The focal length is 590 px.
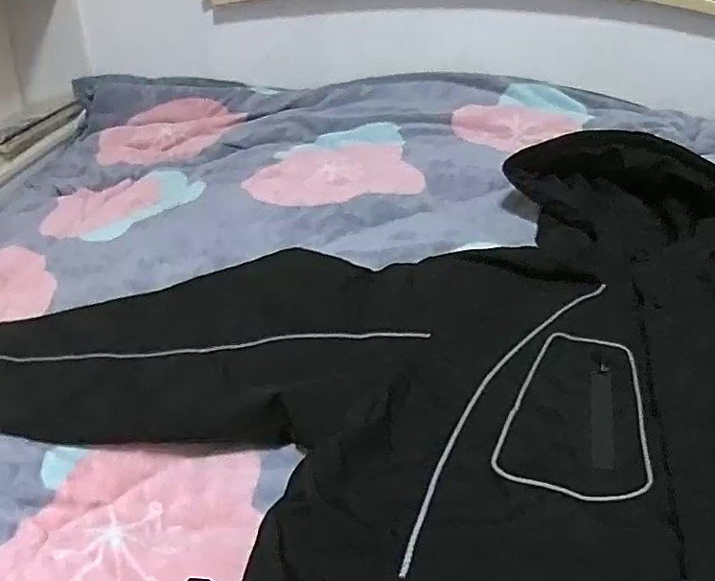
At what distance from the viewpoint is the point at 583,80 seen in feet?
3.283

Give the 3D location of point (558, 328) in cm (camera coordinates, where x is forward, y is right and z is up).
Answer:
(48.3, 16.8, -2.9)

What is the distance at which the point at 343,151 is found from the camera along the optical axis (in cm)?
86.4

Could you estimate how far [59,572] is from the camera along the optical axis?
0.326 m

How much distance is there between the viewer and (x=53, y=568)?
1.080 ft

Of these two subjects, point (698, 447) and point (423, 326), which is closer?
point (698, 447)

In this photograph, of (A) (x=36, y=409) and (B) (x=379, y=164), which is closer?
(A) (x=36, y=409)

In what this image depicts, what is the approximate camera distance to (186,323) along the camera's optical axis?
51.3cm

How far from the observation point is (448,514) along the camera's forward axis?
33.2 centimetres

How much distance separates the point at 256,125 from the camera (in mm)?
1015

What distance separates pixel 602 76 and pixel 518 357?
76.8 cm

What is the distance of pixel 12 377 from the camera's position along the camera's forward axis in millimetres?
480

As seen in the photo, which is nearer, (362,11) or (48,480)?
(48,480)

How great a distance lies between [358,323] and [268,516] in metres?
0.196

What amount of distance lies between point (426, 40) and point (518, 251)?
0.633m

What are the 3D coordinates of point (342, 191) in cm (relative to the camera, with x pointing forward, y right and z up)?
(75.4, -2.1, 12.7)

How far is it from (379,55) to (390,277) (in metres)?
0.665
